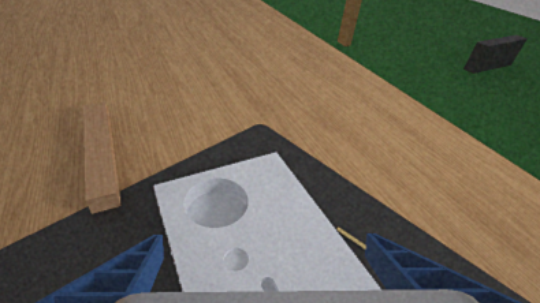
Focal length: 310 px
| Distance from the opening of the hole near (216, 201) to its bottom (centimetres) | 1.8cm |
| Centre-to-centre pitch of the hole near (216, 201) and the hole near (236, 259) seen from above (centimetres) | 5.6cm |
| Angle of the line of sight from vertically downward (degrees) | 50° |
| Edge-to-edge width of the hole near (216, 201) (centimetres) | 5.4cm |
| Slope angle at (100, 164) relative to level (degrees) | 0° |
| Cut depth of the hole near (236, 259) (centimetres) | 0.4cm |
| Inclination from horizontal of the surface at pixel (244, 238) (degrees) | 0° |
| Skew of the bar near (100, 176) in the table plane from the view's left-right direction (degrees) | 65° |
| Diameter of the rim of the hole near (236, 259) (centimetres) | 1.8cm |
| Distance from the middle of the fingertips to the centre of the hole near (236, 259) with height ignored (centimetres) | 4.9cm |
